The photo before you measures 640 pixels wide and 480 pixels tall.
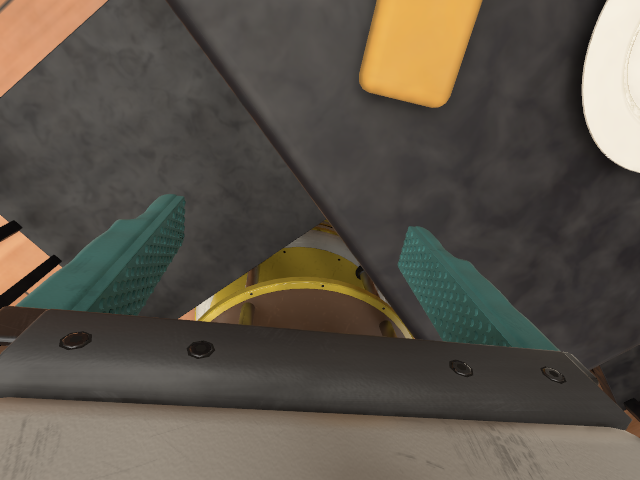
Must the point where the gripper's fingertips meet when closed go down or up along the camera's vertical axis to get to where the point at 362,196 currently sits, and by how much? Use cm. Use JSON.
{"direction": "up", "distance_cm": 4.0}

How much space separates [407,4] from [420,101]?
0.07 meters

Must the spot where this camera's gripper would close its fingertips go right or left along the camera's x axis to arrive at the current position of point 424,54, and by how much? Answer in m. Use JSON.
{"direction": "right", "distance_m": 0.093}

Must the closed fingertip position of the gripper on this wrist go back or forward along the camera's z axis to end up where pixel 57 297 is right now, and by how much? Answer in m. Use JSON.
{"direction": "back", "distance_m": 0.097}

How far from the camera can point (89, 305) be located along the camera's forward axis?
8.9 cm

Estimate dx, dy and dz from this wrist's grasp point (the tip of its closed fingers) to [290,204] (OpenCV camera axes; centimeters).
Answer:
(-4.3, -6.1, 47.9)

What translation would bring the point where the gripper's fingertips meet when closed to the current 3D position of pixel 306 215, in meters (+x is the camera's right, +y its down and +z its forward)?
(-0.014, -0.042, 0.490)

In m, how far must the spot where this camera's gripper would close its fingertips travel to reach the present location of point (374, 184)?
0.19

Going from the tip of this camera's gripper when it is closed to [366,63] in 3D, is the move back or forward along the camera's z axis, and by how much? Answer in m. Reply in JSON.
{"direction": "forward", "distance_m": 0.108}

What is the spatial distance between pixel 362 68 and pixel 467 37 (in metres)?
0.09

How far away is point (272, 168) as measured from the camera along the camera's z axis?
0.64 m

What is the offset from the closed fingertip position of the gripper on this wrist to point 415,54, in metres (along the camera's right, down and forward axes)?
(0.086, -0.143, 0.103)

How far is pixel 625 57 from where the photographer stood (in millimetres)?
318

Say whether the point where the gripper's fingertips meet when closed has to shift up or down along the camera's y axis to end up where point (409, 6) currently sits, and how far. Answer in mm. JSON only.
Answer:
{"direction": "up", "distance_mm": 172}

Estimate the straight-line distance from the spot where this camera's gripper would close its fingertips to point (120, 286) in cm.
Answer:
9.4

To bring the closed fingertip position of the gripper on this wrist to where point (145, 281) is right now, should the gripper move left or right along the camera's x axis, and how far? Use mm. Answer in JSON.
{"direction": "left", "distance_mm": 49}

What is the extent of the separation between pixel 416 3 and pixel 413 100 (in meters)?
0.07

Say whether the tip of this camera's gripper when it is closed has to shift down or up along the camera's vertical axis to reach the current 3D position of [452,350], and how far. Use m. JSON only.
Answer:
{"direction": "down", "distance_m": 0.027}

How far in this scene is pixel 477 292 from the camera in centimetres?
12.9

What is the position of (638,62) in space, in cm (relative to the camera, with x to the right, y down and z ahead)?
(28.7, -16.0, 33.0)
